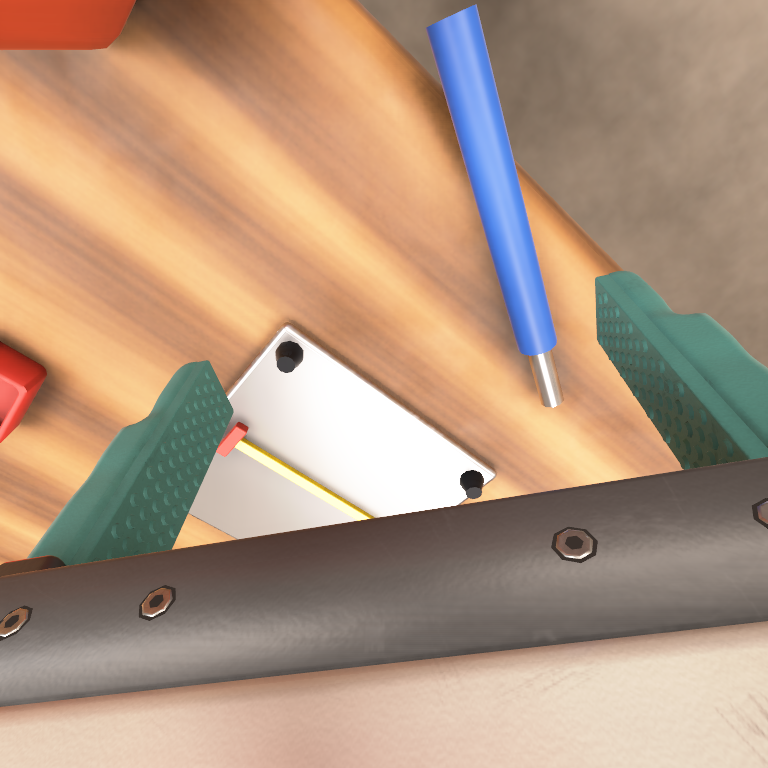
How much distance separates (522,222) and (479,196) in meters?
0.02

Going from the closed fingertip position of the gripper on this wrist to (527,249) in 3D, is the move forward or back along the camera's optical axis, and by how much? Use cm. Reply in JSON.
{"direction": "forward", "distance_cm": 3.7}

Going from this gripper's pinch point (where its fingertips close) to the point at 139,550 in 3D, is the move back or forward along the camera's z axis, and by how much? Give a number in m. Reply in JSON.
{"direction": "back", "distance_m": 0.043}

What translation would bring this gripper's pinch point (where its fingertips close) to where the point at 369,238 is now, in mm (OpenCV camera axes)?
(-10, -47, 51)

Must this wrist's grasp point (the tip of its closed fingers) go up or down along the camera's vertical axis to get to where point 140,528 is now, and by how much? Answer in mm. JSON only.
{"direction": "down", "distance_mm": 41}

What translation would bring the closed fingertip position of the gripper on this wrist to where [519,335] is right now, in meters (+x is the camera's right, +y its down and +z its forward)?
(0.050, -0.009, 0.058)

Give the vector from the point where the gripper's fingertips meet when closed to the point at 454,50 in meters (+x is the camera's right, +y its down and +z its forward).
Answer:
(0.017, -0.090, 0.004)

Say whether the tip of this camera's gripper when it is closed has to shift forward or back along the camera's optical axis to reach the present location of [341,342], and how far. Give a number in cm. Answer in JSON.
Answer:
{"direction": "forward", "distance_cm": 7.6}

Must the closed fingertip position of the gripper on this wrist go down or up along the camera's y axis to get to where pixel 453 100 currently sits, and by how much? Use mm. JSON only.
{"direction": "up", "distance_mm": 80}

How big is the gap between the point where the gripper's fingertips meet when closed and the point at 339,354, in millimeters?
83

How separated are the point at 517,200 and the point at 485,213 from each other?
11 millimetres

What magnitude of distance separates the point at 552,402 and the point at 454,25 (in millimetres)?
145

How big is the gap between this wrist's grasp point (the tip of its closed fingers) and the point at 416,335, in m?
0.07

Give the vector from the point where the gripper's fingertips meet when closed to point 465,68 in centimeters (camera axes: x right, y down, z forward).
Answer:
(2.0, -8.6, 0.6)

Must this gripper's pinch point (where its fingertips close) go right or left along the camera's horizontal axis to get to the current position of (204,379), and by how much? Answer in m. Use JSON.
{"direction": "left", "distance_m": 0.056}

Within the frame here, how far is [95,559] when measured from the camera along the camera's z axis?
0.316ft

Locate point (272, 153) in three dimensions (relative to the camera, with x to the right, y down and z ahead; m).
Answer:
(-0.040, -0.083, 0.187)

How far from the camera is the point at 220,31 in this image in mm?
168

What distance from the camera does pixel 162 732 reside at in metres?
0.05

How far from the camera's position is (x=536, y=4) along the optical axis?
33.32 inches
